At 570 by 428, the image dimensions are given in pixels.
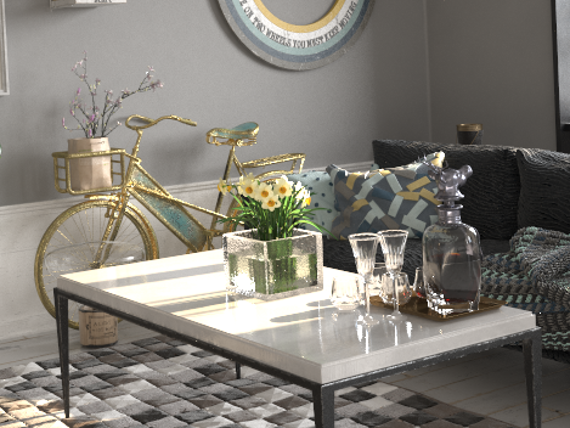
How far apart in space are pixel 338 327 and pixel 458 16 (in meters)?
3.60

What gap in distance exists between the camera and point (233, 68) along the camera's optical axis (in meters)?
5.48

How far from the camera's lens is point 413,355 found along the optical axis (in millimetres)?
2645

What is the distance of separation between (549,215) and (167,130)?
1.98 meters

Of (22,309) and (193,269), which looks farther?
(22,309)

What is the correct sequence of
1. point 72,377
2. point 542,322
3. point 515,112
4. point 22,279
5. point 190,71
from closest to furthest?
point 542,322, point 72,377, point 22,279, point 190,71, point 515,112

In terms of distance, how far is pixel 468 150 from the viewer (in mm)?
4664

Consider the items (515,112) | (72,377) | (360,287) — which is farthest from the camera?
(515,112)

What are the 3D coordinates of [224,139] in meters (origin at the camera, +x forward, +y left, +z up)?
(5.49, 0.31, 0.38)

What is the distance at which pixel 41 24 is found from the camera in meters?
4.84

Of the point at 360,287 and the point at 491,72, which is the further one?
the point at 491,72

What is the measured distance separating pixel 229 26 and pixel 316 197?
1128 millimetres

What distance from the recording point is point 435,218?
4.59 m

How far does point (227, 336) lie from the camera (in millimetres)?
2791

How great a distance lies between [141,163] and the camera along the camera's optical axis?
5214 mm

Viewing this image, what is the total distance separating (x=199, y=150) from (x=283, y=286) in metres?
2.37

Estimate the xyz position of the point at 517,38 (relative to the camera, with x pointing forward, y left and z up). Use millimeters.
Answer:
(5700, -1233, 932)

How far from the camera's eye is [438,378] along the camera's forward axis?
13.3 ft

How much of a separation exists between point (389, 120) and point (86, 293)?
10.0ft

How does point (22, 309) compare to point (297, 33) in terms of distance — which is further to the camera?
point (297, 33)

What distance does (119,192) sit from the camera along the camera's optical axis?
4953mm

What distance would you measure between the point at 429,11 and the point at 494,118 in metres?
0.77

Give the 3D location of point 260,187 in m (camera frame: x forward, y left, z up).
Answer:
(3.06, 0.07, 0.08)
